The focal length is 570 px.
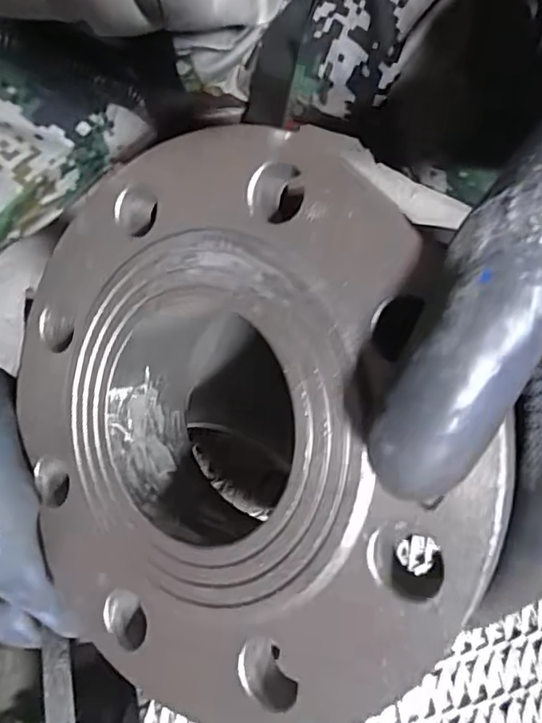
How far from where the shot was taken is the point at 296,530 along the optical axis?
174 mm

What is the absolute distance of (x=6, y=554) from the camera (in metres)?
0.23

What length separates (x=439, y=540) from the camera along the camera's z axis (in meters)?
0.15

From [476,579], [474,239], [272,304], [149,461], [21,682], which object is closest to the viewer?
[474,239]

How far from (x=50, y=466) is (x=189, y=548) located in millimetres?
84

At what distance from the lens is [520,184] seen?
0.13m

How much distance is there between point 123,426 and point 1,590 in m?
0.08

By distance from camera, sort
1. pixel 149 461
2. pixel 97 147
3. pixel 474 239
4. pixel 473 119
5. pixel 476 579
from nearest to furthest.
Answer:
1. pixel 474 239
2. pixel 476 579
3. pixel 149 461
4. pixel 473 119
5. pixel 97 147

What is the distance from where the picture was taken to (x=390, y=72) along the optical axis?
31.9cm

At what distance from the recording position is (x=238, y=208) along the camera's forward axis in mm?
182

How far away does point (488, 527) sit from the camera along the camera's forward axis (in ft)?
0.48

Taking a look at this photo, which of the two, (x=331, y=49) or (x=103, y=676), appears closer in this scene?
(x=331, y=49)

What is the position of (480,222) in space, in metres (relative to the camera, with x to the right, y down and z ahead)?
(0.049, -0.033, 0.129)

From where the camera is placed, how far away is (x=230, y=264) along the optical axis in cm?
18.3

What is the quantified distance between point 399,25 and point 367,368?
9.73 inches

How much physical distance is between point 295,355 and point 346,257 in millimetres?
33

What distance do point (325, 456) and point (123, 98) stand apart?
31.4 centimetres

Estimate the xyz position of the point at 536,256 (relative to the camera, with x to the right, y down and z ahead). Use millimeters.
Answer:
(58, -23, 120)

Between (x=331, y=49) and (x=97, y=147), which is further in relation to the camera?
(x=97, y=147)

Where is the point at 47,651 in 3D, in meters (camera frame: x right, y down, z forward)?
(-0.093, 0.120, 0.258)

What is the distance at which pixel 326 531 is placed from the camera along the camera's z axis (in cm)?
16.9

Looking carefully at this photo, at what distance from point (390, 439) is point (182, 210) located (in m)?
0.11
